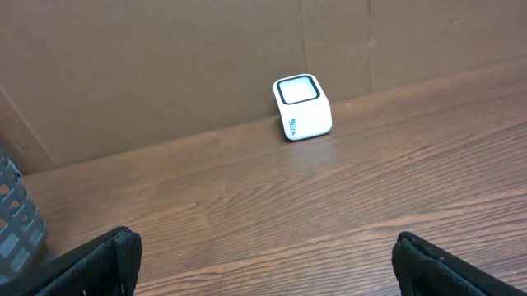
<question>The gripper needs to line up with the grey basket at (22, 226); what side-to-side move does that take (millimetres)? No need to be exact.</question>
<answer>left by 278</answer>
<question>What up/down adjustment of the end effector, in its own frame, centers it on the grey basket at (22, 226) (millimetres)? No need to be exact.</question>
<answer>down by 141</answer>
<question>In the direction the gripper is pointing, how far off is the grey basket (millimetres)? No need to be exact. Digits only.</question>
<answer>162</answer>
